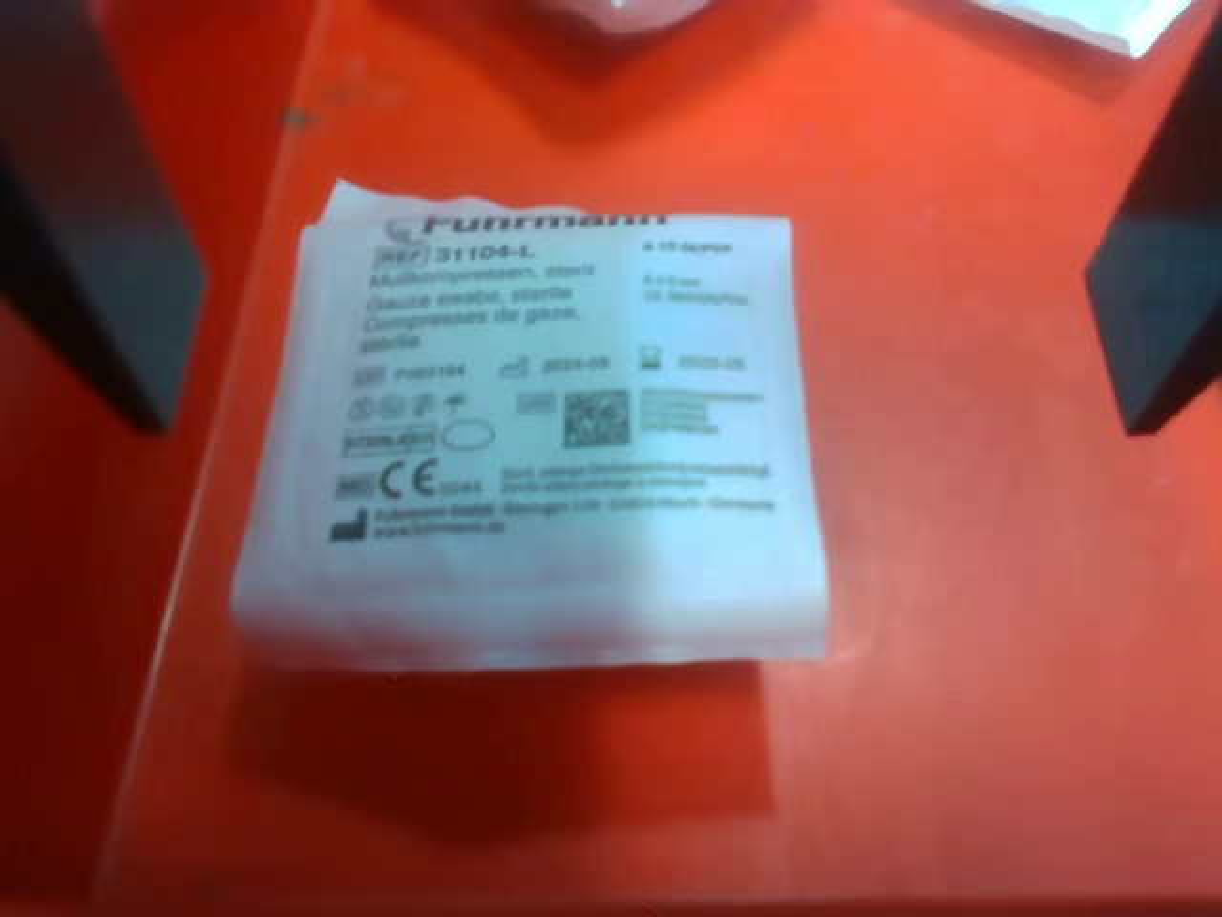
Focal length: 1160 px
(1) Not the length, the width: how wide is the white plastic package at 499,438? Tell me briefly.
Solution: Best guess: 2.7 inches.
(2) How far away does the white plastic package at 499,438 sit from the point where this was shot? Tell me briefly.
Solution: About 5.7 inches from the camera.
